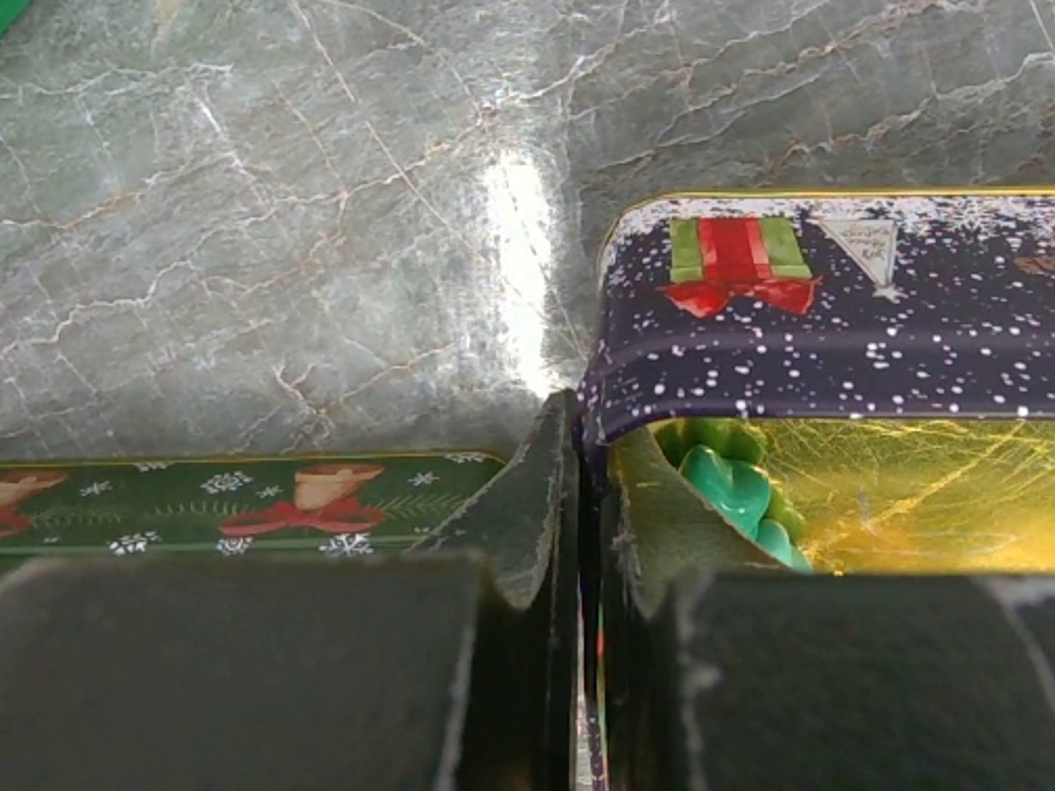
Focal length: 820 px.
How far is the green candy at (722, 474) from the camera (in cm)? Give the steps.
Real size ≈ 2.0 cm
Edge pixels: (695, 448), (763, 512)
Size in pixels = √((763 - 695)² + (512 - 448)²) = 93 px
Distance from the camera = focal length × real size / size in pixels = 820 × 2.0 / 93 = 17.6 cm
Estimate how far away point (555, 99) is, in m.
0.185
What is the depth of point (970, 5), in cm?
17.6
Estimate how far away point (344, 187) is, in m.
0.192
